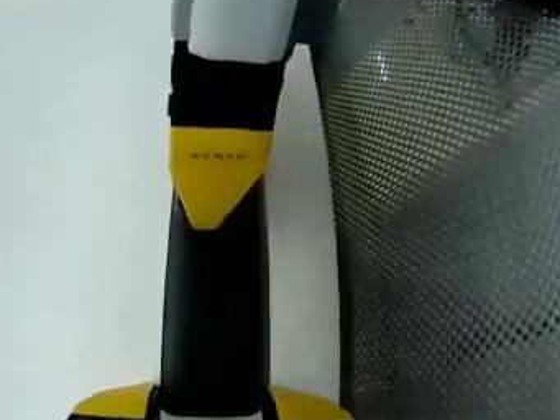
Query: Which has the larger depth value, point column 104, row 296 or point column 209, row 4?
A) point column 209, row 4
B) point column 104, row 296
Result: B
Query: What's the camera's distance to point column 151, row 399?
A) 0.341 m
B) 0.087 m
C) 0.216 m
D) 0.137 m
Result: B
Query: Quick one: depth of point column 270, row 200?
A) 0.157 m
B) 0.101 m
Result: A
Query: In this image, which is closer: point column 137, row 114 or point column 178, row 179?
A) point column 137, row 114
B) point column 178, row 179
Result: B
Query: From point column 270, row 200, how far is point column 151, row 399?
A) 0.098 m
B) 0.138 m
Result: A
